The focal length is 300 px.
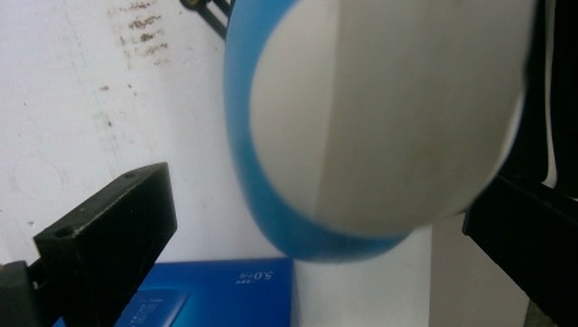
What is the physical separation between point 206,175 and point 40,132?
0.529 feet

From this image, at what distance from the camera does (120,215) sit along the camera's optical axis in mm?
71

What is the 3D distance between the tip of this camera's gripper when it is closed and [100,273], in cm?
7.3

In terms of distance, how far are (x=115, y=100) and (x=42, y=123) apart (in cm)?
7.7

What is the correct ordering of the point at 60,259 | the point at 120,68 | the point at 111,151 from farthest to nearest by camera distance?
1. the point at 111,151
2. the point at 120,68
3. the point at 60,259

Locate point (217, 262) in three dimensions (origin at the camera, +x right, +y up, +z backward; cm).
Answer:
(-7.5, -10.2, -30.7)

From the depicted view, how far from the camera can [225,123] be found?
26.7 cm

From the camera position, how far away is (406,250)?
301 millimetres

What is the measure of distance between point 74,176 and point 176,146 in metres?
0.112

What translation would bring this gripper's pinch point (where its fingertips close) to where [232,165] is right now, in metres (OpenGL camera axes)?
(-0.063, 0.006, -0.165)

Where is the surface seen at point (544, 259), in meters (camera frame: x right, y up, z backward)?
(0.059, -0.022, -0.068)

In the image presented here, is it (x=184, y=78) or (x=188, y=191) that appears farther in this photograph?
(x=188, y=191)

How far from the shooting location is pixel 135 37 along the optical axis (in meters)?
0.248

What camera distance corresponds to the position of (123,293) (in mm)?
72

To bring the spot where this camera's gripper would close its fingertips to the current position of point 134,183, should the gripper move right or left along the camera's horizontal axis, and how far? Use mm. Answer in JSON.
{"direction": "left", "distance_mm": 51}

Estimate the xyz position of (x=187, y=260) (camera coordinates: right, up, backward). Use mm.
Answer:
(-108, -103, -313)

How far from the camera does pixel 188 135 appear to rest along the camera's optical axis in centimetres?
27.2

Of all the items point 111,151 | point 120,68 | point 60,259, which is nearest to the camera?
point 60,259

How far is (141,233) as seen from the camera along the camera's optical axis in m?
0.079

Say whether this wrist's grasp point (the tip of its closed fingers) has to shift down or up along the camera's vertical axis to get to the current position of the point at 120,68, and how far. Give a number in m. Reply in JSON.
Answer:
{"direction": "up", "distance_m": 0.090}

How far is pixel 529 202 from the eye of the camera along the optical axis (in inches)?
2.80

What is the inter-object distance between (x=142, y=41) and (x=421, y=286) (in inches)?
14.17

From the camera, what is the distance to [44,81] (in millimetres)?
262

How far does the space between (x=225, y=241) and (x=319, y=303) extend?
0.407 feet

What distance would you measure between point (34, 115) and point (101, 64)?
85 millimetres

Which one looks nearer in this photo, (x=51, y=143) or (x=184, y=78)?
(x=184, y=78)
